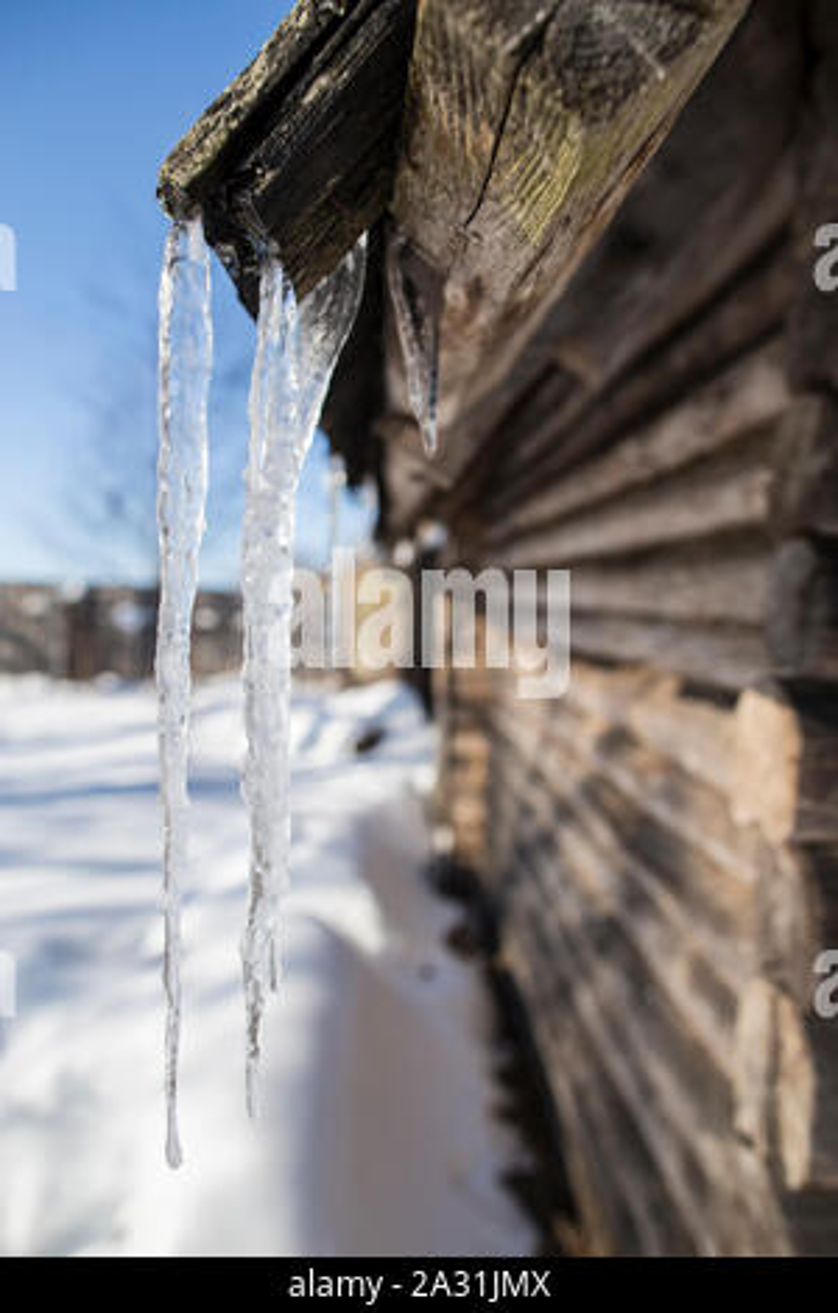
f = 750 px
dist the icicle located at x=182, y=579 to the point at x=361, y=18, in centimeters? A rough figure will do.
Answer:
26 cm
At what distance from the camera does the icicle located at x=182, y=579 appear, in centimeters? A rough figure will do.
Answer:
40 cm
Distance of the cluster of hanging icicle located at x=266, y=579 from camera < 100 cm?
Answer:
Yes
